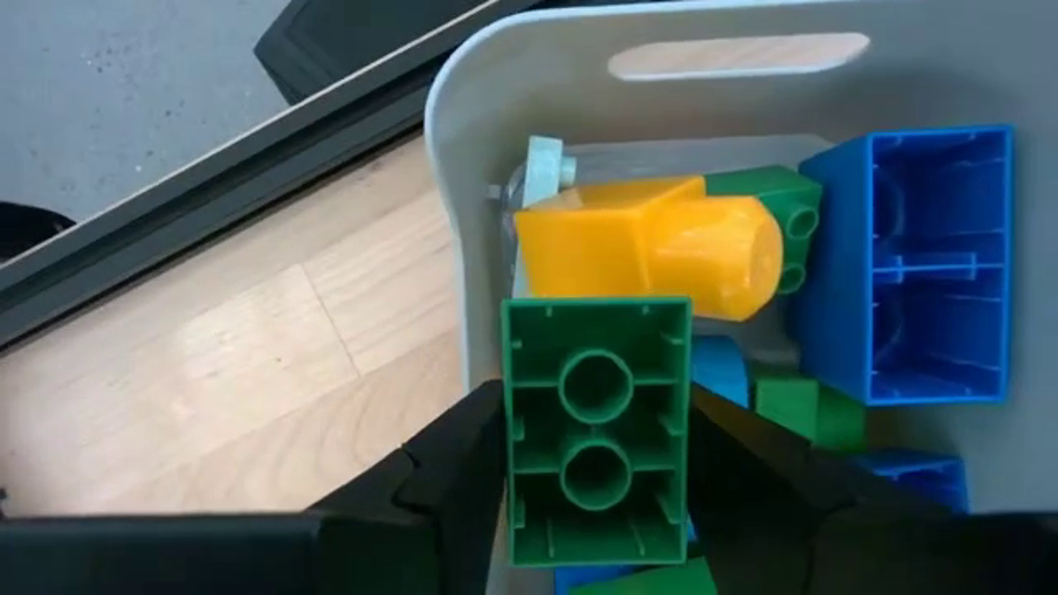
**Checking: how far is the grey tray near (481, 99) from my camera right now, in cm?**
About 11.7 cm.

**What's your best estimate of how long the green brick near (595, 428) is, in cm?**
About 4.4 cm.

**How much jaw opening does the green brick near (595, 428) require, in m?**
About 0.030 m.

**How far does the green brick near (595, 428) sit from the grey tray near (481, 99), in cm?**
About 7.4 cm.

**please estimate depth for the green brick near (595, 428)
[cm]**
About 9.5 cm.

